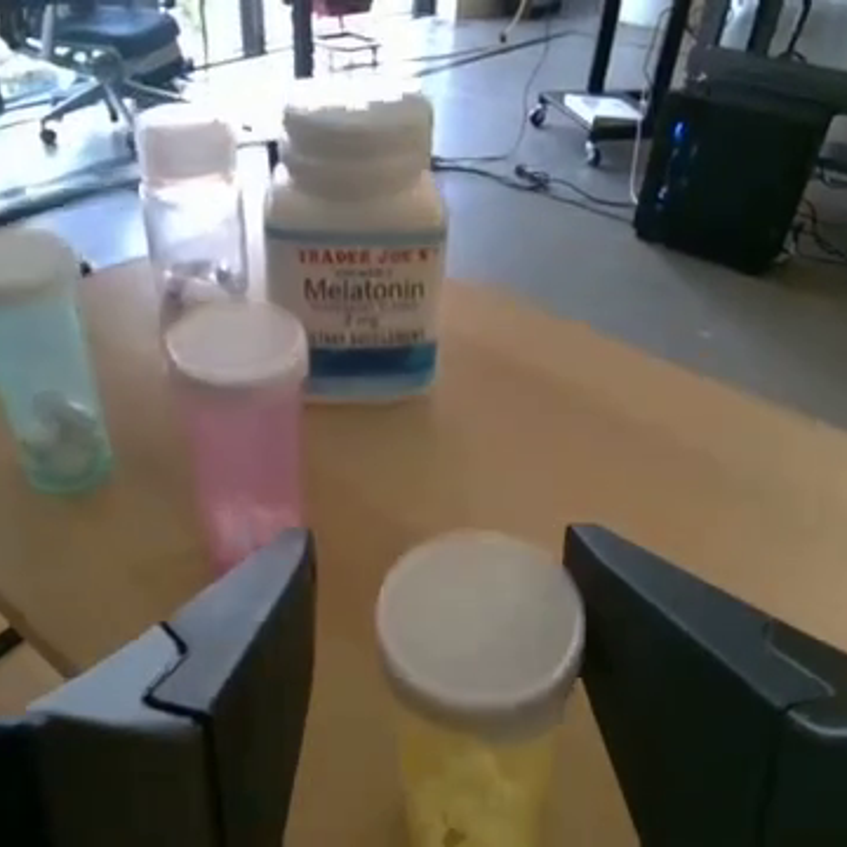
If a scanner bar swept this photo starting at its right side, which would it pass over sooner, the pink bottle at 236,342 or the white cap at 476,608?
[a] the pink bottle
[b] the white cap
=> b
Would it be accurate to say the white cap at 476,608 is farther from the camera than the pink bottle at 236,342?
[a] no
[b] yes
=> a
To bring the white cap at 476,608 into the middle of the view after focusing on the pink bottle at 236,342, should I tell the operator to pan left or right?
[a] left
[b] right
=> b
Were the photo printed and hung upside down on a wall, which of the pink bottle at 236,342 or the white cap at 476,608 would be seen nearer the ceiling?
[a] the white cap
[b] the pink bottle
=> a
